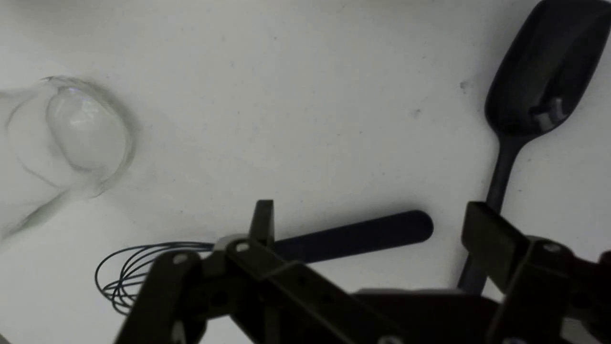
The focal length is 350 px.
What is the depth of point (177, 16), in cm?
23.7
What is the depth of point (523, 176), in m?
0.249
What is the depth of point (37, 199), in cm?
30.1
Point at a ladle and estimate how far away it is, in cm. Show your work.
Pixel: (540, 71)
Endpoints: (494, 78), (569, 115)
Apparent size = √((569 − 494)² + (115 − 78)²) = 84 px
Physical size ≈ 4.9 cm
Distance from the camera = focal length × physical size ÷ apparent size = 350 × 4.9 ÷ 84 = 20.4 cm
